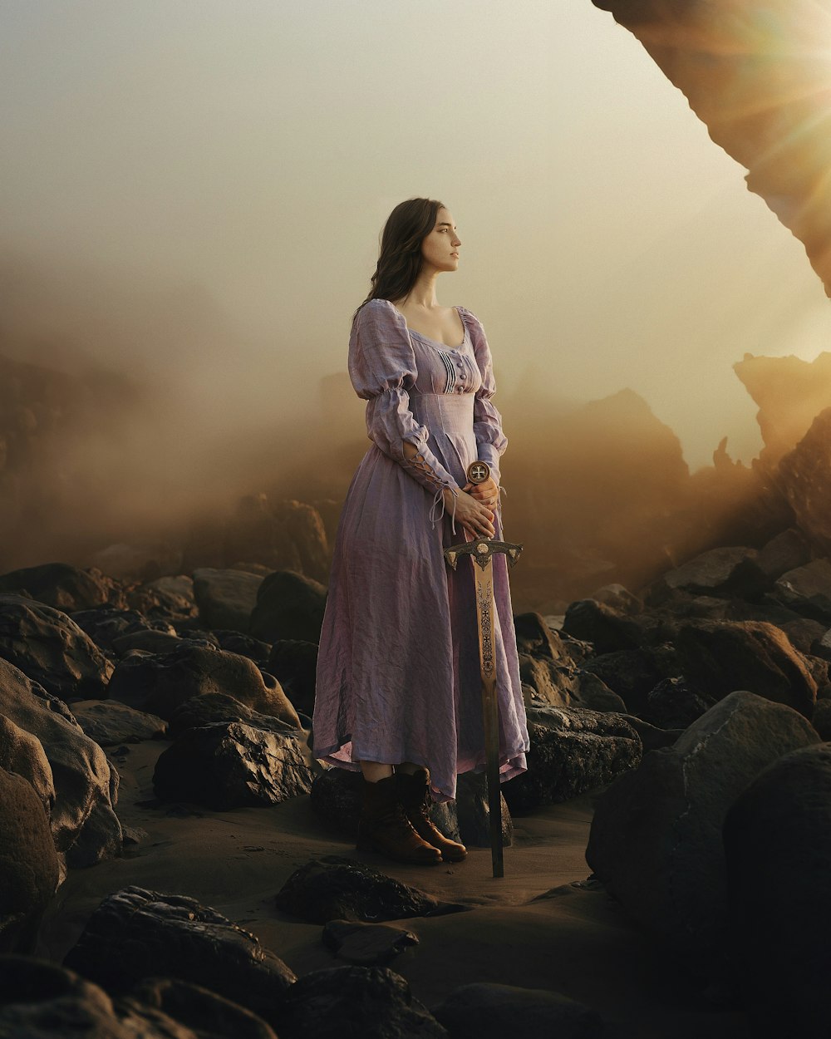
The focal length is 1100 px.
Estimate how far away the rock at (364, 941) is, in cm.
279.5
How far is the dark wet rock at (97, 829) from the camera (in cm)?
377.1
